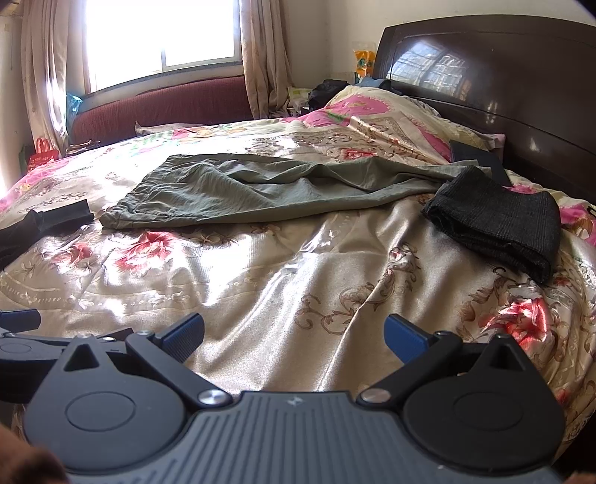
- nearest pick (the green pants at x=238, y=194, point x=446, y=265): point x=446, y=265
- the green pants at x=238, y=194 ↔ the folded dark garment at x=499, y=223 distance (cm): 38.5
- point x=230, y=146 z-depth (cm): 76.3
